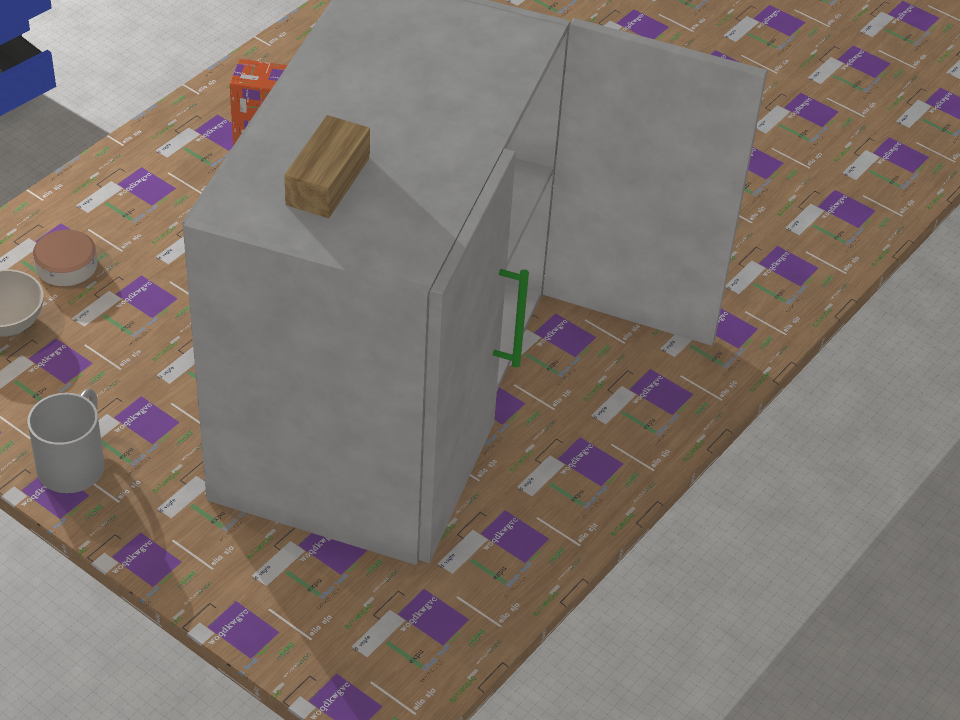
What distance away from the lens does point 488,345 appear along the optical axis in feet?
7.77

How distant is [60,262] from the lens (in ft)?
8.75

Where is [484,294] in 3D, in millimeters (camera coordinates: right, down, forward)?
(5, -76, 2260)

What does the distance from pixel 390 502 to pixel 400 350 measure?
26.6 centimetres

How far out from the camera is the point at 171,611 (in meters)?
2.32

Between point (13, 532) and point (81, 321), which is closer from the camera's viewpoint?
point (81, 321)

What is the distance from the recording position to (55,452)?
2.38 metres

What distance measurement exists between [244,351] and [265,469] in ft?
0.66

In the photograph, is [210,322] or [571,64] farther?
[571,64]

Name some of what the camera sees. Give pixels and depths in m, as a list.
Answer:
- block (327, 166): 2.109 m
- can (65, 258): 2.673 m

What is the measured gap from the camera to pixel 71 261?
266.9 cm

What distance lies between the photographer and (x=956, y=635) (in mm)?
3122

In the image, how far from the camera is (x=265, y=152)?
86.09 inches

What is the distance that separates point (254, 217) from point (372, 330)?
177 mm

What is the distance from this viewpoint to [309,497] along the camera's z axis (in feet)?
7.76

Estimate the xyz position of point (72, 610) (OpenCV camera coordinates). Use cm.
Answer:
(-64.1, 39.4, 307.4)

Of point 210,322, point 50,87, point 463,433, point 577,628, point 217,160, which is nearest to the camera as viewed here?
point 210,322

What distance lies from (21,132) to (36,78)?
0.16 m
